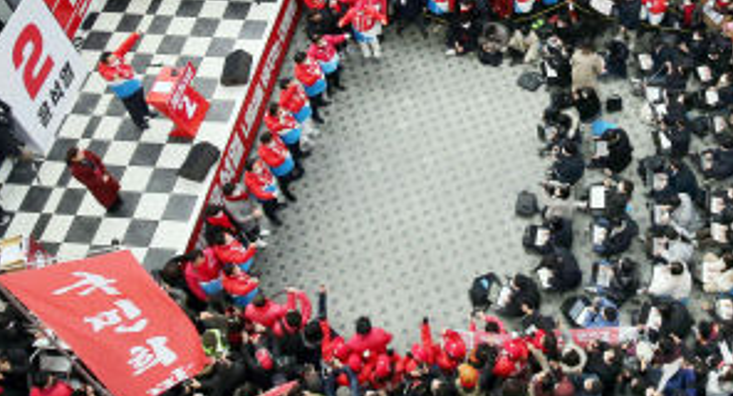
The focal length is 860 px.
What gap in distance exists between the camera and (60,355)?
1322 cm

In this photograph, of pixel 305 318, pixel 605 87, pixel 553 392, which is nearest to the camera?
pixel 553 392

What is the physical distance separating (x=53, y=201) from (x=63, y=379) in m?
3.70

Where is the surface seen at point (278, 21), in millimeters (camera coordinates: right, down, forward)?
(-1640, -3507, 17588)

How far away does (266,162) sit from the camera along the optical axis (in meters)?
14.8

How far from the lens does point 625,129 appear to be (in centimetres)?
1549

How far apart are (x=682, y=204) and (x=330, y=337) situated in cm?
565

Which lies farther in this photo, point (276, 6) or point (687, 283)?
point (276, 6)

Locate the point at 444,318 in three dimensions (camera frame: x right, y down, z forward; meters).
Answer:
(1.30, 1.90, 14.17)

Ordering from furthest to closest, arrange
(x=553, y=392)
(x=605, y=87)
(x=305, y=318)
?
(x=605, y=87) → (x=305, y=318) → (x=553, y=392)

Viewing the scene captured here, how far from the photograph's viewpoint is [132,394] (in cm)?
1148

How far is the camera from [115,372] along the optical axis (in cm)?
1140

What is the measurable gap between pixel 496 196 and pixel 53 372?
705cm

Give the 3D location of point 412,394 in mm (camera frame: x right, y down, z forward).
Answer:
(672, 2552, 11831)

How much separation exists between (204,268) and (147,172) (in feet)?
10.4

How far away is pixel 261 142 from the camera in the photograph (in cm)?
1542

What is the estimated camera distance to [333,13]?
16.9 m

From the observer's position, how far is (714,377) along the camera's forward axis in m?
11.1

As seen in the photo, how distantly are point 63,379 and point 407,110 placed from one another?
23.8 feet

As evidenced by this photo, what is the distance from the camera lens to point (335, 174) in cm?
1626

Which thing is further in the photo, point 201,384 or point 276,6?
point 276,6

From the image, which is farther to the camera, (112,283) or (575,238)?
(575,238)

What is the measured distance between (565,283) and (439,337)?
7.05 ft
